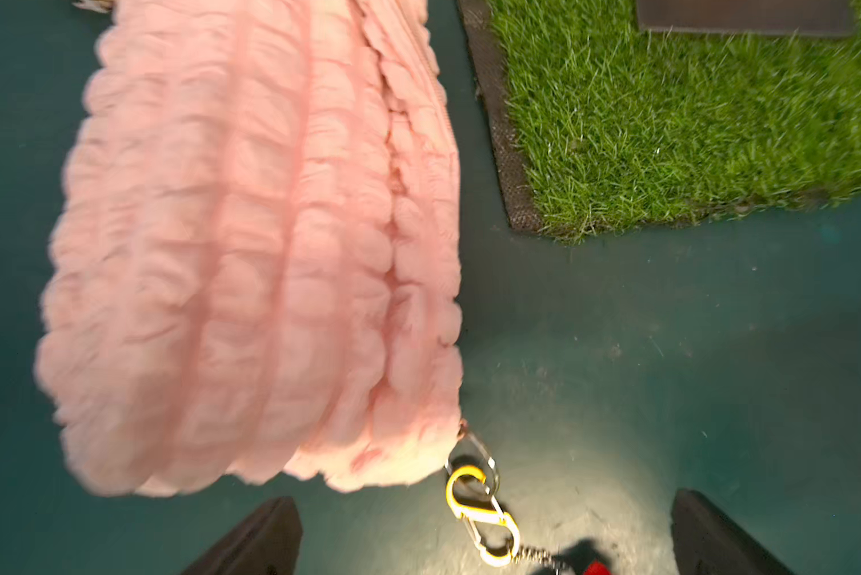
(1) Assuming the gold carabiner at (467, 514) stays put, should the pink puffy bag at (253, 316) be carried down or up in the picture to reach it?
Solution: Down.
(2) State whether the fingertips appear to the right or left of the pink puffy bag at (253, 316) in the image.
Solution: Right.
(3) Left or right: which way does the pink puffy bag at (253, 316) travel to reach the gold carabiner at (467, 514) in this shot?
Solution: Right.
